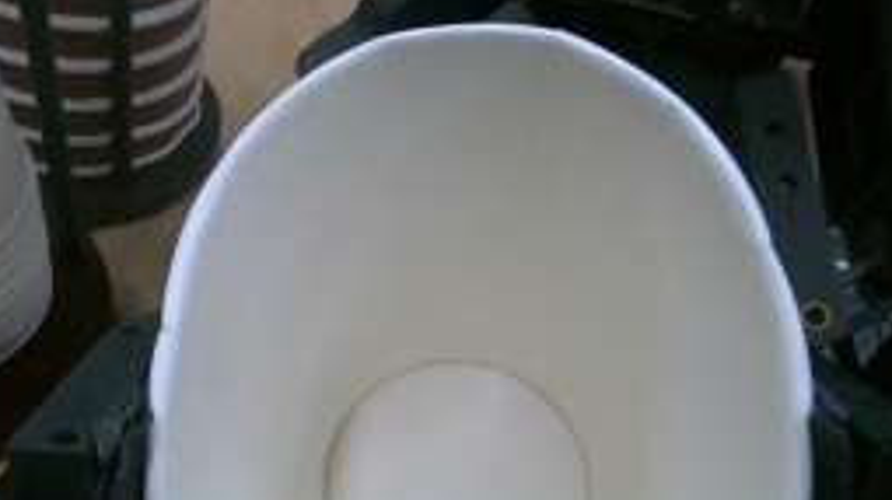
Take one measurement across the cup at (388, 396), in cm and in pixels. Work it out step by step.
Actual size: about 6.5 cm
Endpoints: (152, 396), (809, 396)
Size in the image = 809 - 152 = 657 px
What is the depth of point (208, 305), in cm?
8.3
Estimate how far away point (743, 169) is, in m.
0.138
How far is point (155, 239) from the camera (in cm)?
27.0
